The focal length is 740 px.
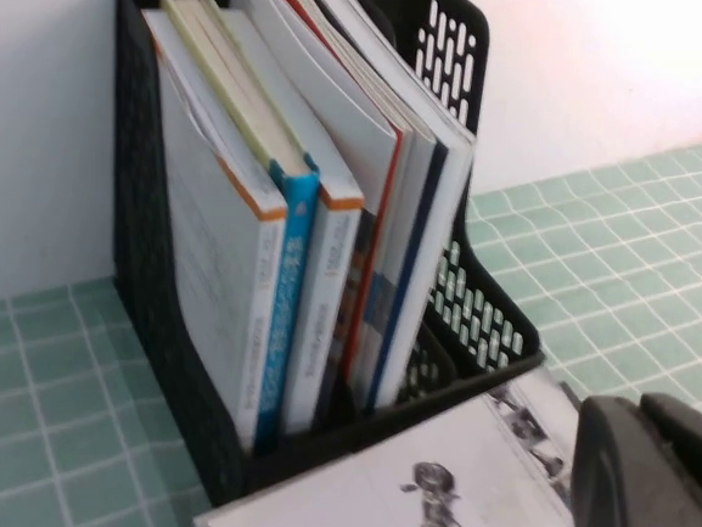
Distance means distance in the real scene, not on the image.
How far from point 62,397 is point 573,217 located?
605 millimetres

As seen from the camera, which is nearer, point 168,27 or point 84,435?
point 168,27

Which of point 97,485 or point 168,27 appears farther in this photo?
point 97,485

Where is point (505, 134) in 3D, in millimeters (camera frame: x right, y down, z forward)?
(175, -147, 841)

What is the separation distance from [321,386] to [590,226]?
1.710ft

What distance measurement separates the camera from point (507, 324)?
0.602 m

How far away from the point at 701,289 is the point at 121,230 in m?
0.627

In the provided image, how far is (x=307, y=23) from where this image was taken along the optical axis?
0.406 m

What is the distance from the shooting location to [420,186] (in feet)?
1.224

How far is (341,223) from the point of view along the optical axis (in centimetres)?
36.0

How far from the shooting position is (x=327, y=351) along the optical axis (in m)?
0.432

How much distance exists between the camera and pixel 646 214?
3.049ft

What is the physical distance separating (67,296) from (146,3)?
0.916 ft

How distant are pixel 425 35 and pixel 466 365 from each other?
0.926ft

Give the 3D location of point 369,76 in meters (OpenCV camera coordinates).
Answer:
(0.009, -0.095, 0.377)

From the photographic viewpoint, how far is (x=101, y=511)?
51.3 centimetres

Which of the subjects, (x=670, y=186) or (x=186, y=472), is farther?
(x=670, y=186)

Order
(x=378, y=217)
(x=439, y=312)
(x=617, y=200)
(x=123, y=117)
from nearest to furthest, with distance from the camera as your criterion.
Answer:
(x=378, y=217), (x=123, y=117), (x=439, y=312), (x=617, y=200)

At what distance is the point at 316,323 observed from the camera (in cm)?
40.9

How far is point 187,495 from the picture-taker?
53.2 centimetres

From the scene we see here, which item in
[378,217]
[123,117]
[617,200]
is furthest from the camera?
[617,200]

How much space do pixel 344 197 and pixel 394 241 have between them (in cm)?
6.3

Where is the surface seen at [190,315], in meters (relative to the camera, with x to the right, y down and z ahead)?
(-0.104, 0.034, 0.481)
